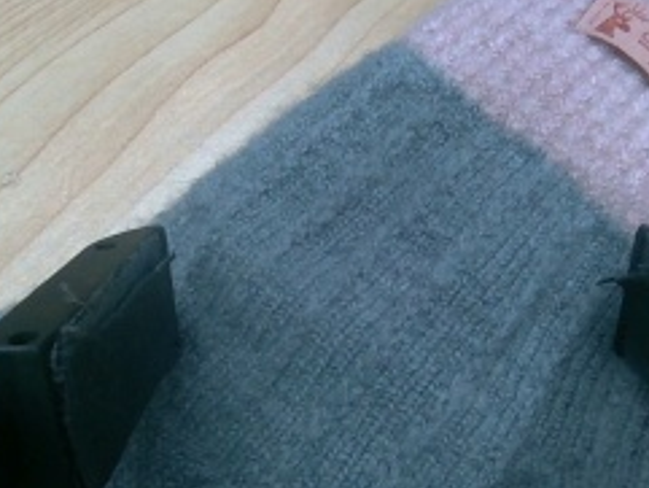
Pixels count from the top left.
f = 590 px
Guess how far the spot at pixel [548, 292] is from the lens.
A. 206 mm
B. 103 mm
B
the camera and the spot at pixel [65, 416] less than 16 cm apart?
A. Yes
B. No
A
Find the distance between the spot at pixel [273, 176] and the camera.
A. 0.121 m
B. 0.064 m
A
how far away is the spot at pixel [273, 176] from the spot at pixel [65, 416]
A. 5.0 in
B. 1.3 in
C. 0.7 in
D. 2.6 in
D
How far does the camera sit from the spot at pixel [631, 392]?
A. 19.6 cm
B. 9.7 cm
B
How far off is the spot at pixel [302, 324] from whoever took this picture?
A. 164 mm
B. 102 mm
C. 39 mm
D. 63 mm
B
